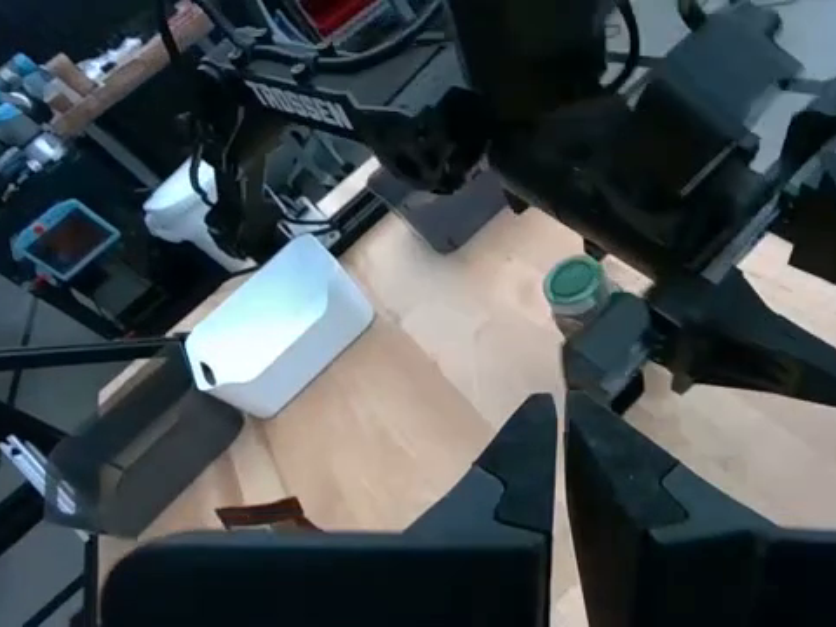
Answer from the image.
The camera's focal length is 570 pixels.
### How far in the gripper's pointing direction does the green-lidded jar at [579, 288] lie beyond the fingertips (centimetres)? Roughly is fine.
Close to 27 cm.

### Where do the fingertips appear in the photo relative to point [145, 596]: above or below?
The fingertips appear above point [145, 596] in the photo.

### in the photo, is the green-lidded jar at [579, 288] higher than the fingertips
Yes.

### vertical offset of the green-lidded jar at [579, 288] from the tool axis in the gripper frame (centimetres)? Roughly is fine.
It's 6 cm down in the gripper's frame.

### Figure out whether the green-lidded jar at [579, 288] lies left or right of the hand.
That's right.

